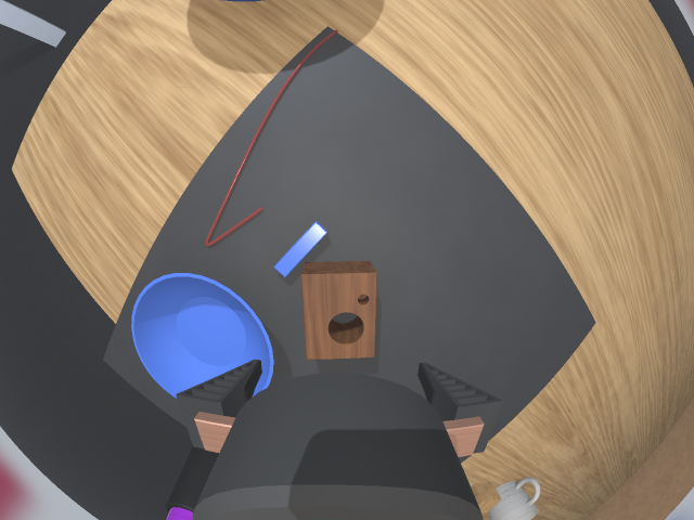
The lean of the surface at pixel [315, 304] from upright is 90°.
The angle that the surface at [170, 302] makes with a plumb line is 49°.
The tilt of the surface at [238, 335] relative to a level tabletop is 1°.
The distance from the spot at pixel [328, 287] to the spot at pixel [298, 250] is 4.2 centimetres.
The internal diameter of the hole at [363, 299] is 0.8 centimetres.
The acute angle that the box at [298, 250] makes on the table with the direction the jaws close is 47°.
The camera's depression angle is 77°.
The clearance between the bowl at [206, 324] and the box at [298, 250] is 3.6 centimetres.
